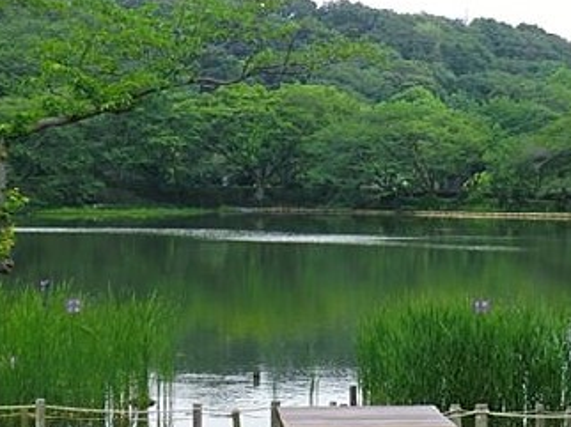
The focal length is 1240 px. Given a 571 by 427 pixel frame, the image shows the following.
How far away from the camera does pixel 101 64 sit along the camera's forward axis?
13.6 metres

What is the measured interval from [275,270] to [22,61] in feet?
58.9

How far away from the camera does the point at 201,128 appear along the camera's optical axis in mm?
72544

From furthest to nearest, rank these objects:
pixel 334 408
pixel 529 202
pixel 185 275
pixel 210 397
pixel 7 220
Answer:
1. pixel 529 202
2. pixel 185 275
3. pixel 210 397
4. pixel 7 220
5. pixel 334 408

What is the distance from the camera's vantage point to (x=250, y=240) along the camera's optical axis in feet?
162

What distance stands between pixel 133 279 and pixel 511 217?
44615 mm

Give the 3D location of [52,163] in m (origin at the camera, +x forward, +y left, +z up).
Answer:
(66.82, 12.46, 2.65)

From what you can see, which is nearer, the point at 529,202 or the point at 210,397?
the point at 210,397

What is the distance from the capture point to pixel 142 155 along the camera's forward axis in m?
70.9

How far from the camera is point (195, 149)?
7393 cm

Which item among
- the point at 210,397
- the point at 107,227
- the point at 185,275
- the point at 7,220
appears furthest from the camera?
the point at 107,227

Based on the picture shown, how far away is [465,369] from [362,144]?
60.9m

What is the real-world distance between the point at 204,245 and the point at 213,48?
102ft

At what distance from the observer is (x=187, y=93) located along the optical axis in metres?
71.8

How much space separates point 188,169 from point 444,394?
6081cm

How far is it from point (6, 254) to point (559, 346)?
6.33 metres

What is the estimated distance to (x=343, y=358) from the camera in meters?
20.3

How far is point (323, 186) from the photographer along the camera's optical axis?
79.0 meters

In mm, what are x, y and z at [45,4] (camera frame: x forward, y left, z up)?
(13494, 2591, 2258)

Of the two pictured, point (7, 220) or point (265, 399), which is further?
point (265, 399)

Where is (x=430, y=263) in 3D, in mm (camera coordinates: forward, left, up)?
(37328, -4352, -1495)

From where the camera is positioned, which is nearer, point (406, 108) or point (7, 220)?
point (7, 220)

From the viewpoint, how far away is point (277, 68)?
46.6 ft
